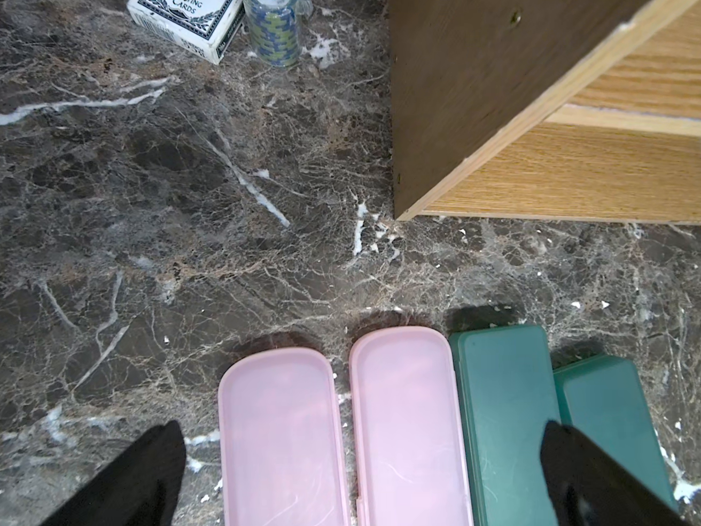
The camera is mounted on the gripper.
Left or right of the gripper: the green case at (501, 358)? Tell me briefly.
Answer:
Right, that's it.
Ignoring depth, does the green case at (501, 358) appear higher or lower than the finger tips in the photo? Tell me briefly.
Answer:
The green case at (501, 358) is higher in the photo.
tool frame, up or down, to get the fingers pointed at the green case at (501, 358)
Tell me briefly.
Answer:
Shift down.
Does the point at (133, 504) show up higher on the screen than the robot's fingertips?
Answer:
No.
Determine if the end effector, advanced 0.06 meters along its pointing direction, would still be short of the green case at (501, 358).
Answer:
Yes.
